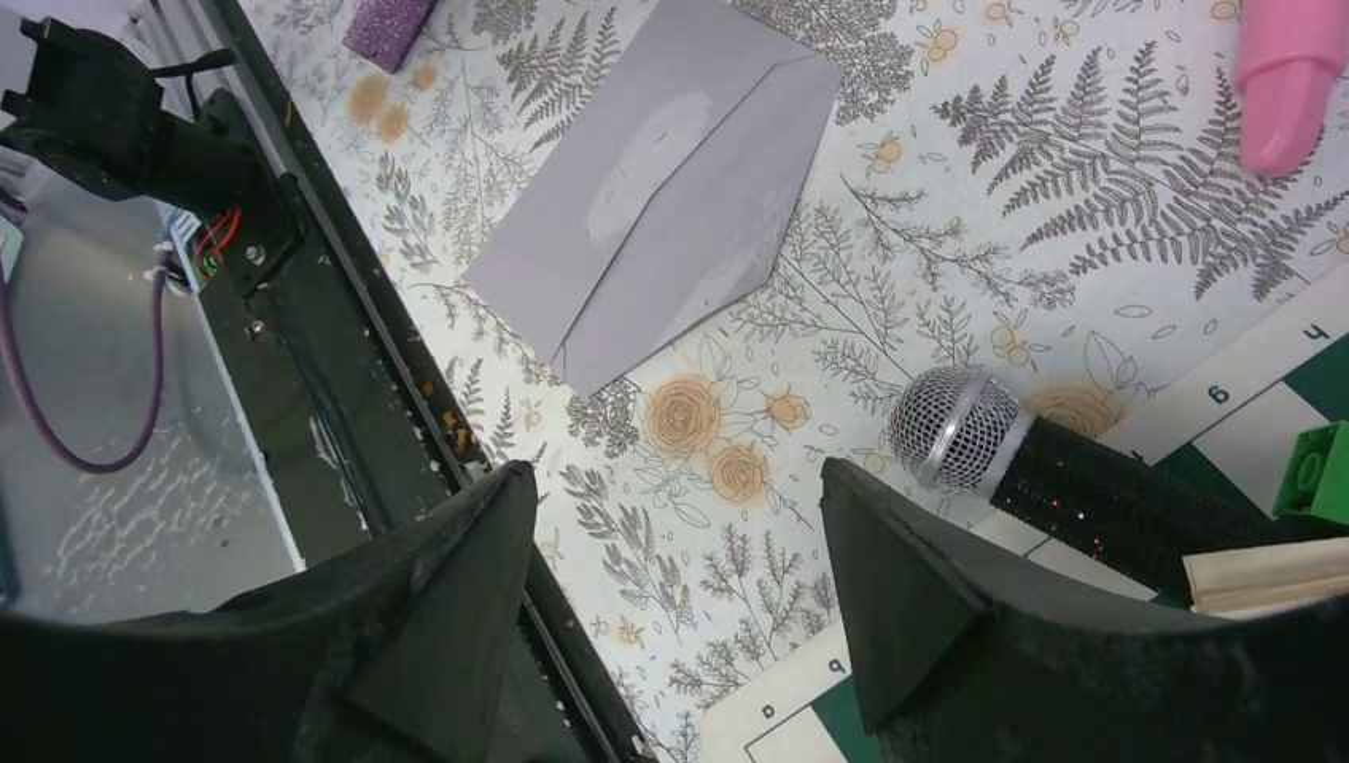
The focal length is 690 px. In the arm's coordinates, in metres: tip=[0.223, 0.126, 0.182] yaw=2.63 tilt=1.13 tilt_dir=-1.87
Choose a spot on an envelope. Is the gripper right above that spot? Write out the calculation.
Envelope: at (633, 242)
Going straight down, the gripper lands at: (845, 506)
Error right in the picture ~ -0.107 m
Error up in the picture ~ 0.146 m
Picture right, in the arm's axes = (cos(yaw), sin(yaw)) = (cos(2.63), sin(2.63)) = (-0.872, 0.490)
Picture up, in the arm's axes = (-sin(yaw), cos(yaw)) = (-0.490, -0.872)
Move = error right * picture right + error up * picture up = -0.107 * (-0.872, 0.490) + 0.146 * (-0.490, -0.872) = (0.022, -0.180) m
New position = tip + move = (0.223, 0.126) + (0.022, -0.180) = (0.245, -0.054) m
Distance to move = sqrt(0.022**2 + (-0.180)**2) = 0.181 m
Lined up (within 0.02 m)? 0.181 >= 0.02, so no
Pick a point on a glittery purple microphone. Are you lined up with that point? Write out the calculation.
Glittery purple microphone: at (1136, 517)
Going straight down, the gripper lands at: (845, 506)
Error right in the picture ~ 0.106 m
Error up in the picture ~ -0.007 m
Picture right, in the arm's axes = (cos(yaw), sin(yaw)) = (cos(2.63), sin(2.63)) = (-0.872, 0.490)
Picture up, in the arm's axes = (-sin(yaw), cos(yaw)) = (-0.490, -0.872)
Move = error right * picture right + error up * picture up = 0.106 * (-0.872, 0.490) + (-0.007) * (-0.490, -0.872) = (-0.089, 0.058) m
New position = tip + move = (0.223, 0.126) + (-0.089, 0.058) = (0.134, 0.184) m
Distance to move = sqrt((-0.089)**2 + 0.058**2) = 0.106 m
Lined up (within 0.02 m)? 0.106 >= 0.02, so no
